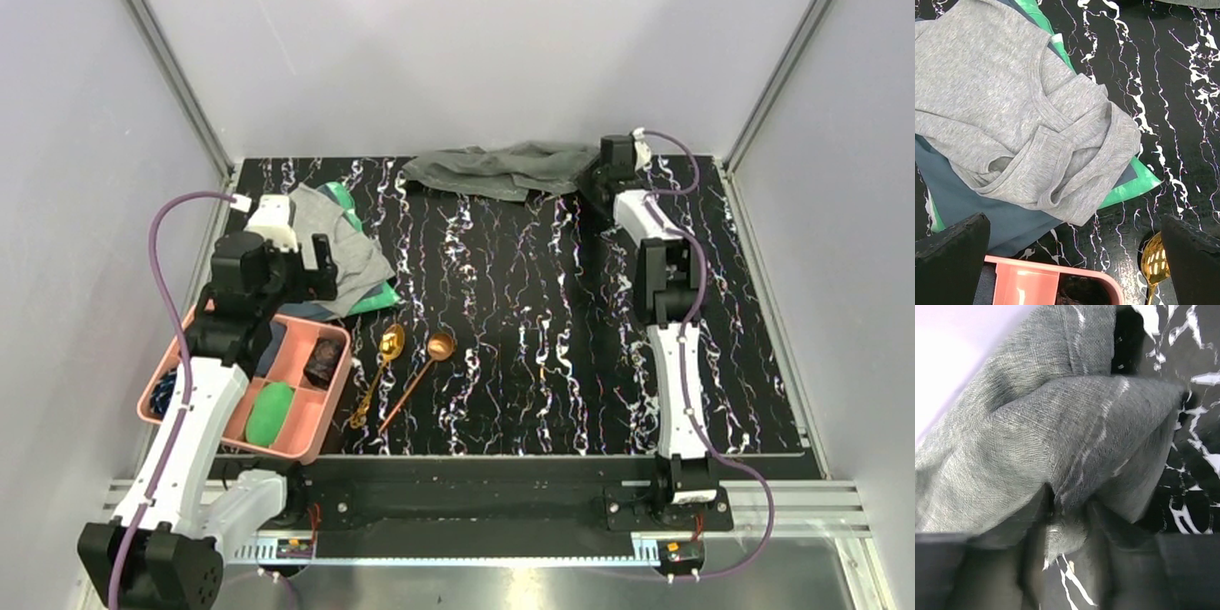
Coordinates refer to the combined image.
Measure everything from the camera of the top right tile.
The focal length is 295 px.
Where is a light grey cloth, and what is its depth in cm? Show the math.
Position in the image: (1005, 113)
Edge pixels: (959, 176), (1050, 50)
Apparent span = √((1050 - 959)² + (176 - 50)²) = 155 px
Actual span ≈ 18.6 cm
Distance from the camera = focal length · actual span / apparent span = 295 · 18.6 / 155 = 35.4 cm
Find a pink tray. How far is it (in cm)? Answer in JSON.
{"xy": [1103, 275], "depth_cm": 27.4}
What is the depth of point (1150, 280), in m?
0.347
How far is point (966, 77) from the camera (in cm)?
35.1
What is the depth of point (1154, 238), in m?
0.347
